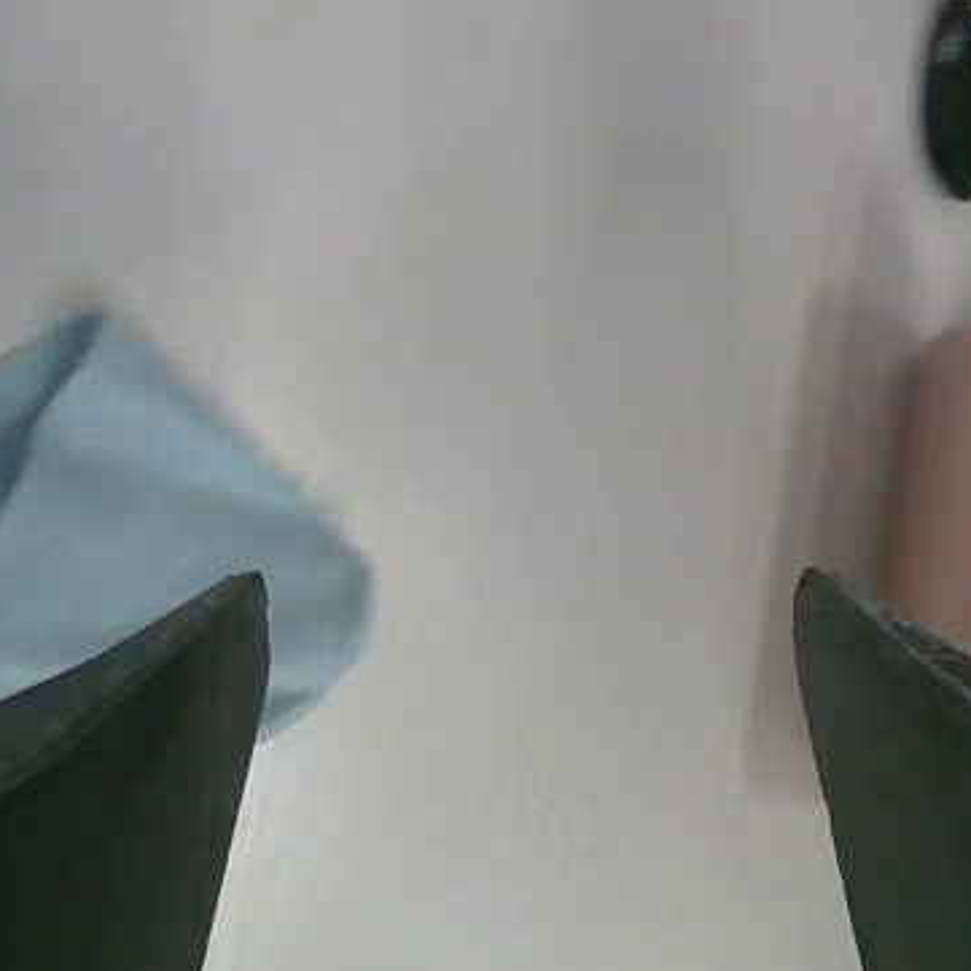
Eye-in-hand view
L/R of the light-blue cloth at (x=92, y=490) w.r.t. gripper: left
fingertips to the light-blue cloth at (x=92, y=490) along approach axis (centimeters): 3
